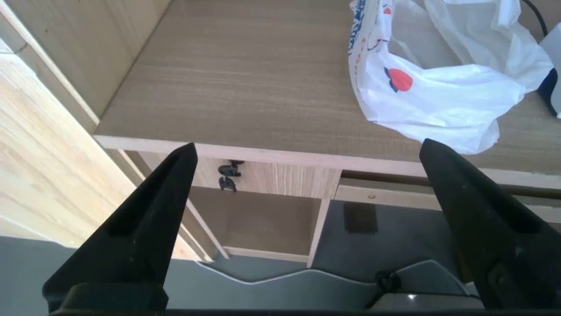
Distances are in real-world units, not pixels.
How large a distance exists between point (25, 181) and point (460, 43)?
0.771 metres

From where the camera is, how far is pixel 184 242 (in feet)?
2.497

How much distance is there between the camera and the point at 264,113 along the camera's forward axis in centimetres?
38.1

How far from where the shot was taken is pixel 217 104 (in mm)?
390

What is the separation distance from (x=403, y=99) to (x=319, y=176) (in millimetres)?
164

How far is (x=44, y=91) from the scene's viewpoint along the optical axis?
31.5 cm

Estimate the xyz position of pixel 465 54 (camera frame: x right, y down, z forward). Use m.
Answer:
(0.262, -0.152, 0.400)

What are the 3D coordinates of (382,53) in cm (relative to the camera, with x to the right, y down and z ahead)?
(9.8, -10.3, 27.0)

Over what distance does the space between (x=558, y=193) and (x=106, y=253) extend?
1.857 ft

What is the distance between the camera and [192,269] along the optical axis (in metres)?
0.954

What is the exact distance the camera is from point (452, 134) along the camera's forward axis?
0.317 metres

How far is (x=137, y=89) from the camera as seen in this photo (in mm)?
408

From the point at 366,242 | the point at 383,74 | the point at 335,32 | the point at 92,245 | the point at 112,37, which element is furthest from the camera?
the point at 366,242

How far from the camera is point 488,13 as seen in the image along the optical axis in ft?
1.416

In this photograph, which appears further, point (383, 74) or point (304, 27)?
point (304, 27)

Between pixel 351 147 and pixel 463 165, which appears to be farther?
pixel 351 147

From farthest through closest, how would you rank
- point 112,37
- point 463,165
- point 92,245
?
point 112,37
point 463,165
point 92,245

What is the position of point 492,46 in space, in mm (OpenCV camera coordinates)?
(287, -157, 383)

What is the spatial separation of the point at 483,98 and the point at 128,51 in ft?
1.506

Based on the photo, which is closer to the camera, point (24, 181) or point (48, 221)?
point (24, 181)

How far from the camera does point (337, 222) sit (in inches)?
40.64

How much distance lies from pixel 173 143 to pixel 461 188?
329 millimetres

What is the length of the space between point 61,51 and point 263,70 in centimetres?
24.4
